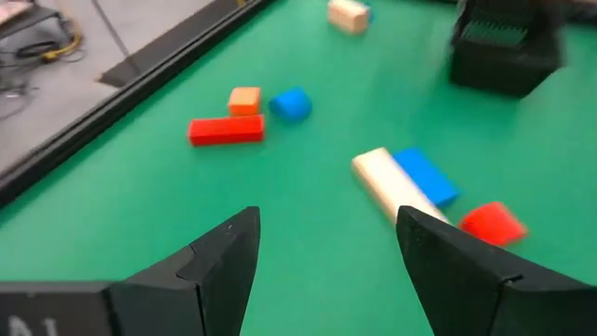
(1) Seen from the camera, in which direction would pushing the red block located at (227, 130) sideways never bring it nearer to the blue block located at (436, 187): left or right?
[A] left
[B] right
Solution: [A]
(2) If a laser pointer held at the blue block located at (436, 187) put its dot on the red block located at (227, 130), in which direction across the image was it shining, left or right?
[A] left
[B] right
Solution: [A]
